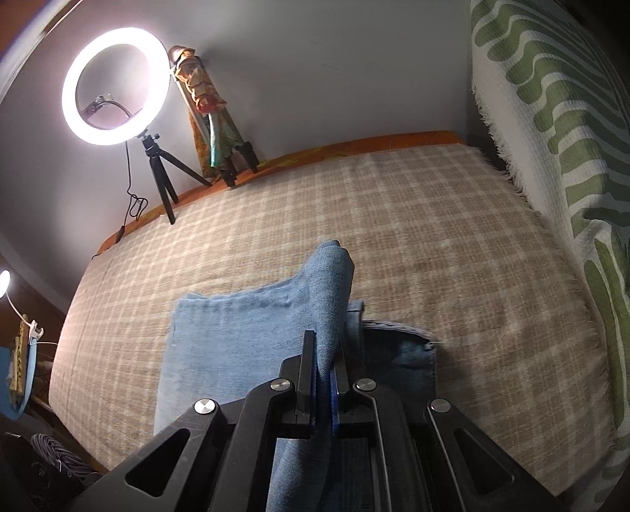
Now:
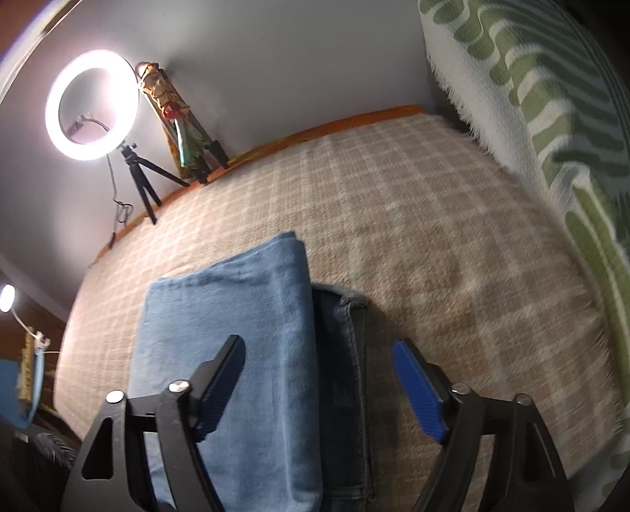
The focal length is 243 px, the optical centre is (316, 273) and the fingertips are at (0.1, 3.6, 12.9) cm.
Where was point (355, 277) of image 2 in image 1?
[418, 314]
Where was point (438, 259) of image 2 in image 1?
[488, 301]
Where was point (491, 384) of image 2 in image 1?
[525, 411]
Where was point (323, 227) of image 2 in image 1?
[380, 258]
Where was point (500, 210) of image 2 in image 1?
[535, 256]
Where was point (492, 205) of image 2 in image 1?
[529, 251]
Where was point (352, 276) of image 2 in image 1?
[415, 313]
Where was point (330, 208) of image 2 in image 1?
[386, 238]
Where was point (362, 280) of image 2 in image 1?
[425, 318]
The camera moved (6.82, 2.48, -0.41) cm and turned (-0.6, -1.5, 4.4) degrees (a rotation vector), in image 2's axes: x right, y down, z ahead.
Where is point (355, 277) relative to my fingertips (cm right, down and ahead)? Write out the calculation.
Match in image 1: (418, 314)
Lens distortion: too large to triangulate
Depth by eye ≈ 21.2 cm
Right of the camera = (x − centre x) × depth / focal length = (355 − 316) × 21.2 / 243 = 3.4 cm
Down from the camera = (y − centre y) × depth / focal length = (277 − 273) × 21.2 / 243 = 0.3 cm
From the fingertips = (right, down, depth) − fingertips = (3.4, 0.3, 21.2) − (0.1, 3.6, 12.9) = (3.3, -3.3, 8.3) cm
Between the fingers? no
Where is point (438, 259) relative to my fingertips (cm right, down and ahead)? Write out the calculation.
Match in image 1: (488, 301)
Lens distortion: too large to triangulate
Depth by eye ≈ 19.2 cm
Right of the camera ≈ 10.6 cm
Down from the camera ≈ -1.2 cm
From the fingertips = (right, down, depth) − fingertips = (10.6, -1.2, 19.2) − (0.1, 3.6, 12.9) = (10.5, -4.8, 6.3) cm
Between the fingers? no
